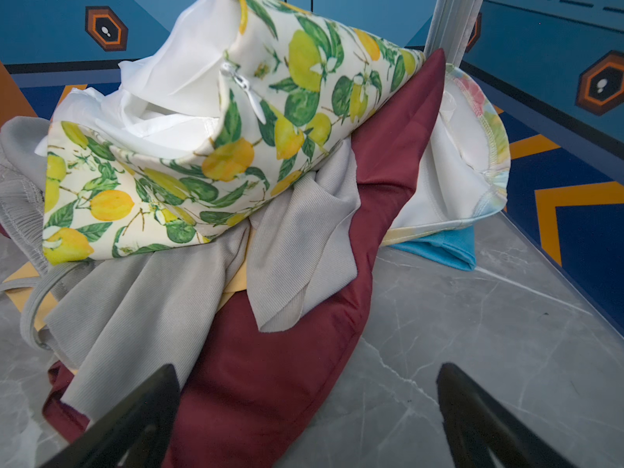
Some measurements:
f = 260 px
<question>Has point (388, 448) got more than 8 centimetres of space between it and the camera?</question>
<answer>Yes</answer>
<question>Has point (258, 84) got more than 4.6 centimetres of space between it and the camera?</question>
<answer>Yes</answer>
<question>Has point (171, 327) got more than 30 centimetres of space between it and the camera?</question>
<answer>No</answer>
<question>Has point (501, 27) got more than 50 centimetres of space between it and the camera?</question>
<answer>No</answer>
<question>Has point (584, 180) got more than 48 centimetres of space between it and the camera?</question>
<answer>No</answer>
<question>Has point (319, 397) got more than 30 centimetres of space between it and the camera?</question>
<answer>No</answer>
<question>Based on this photo, what's the distance between point (258, 84) and point (501, 27)?</question>
<answer>Straight line: 36.8 centimetres.</answer>
<question>Could you estimate how far point (532, 235) is from the camera?</question>
<answer>It's about 31.6 centimetres away.</answer>
